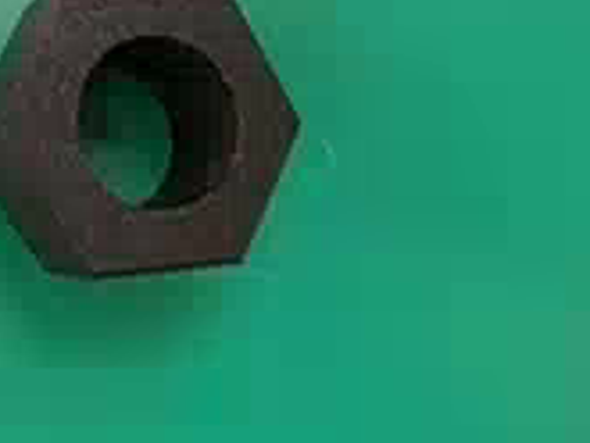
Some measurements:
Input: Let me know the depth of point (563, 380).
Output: Somewhere near 39.1 cm.
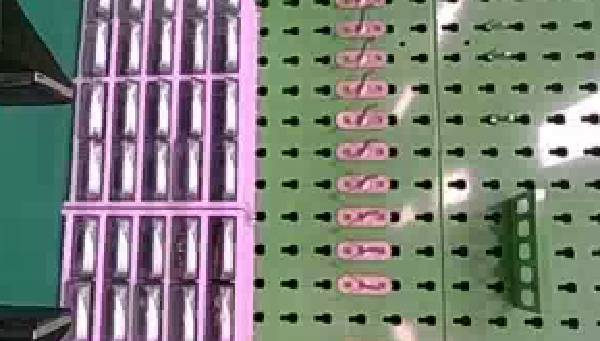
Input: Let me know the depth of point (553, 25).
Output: Somewhere near 74.5 cm.
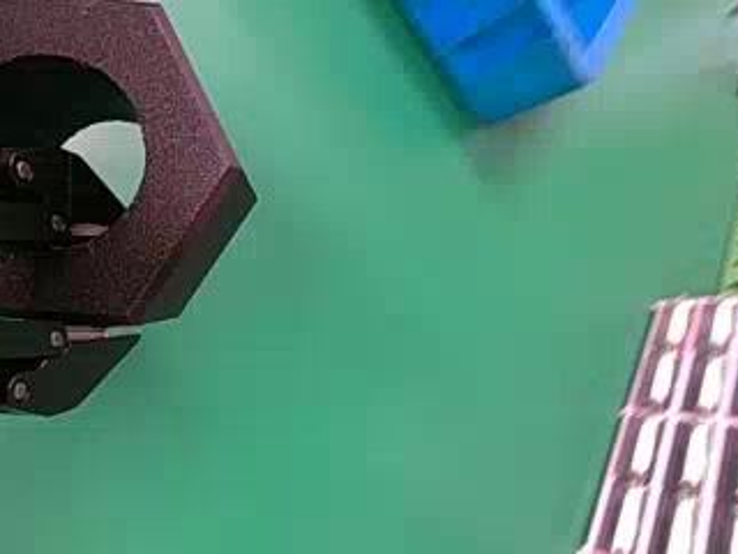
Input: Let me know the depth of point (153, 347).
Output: Somewhere near 25.8 cm.
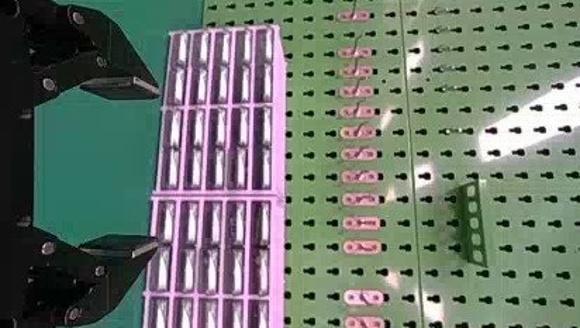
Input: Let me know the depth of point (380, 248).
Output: Somewhere near 63.0 cm.
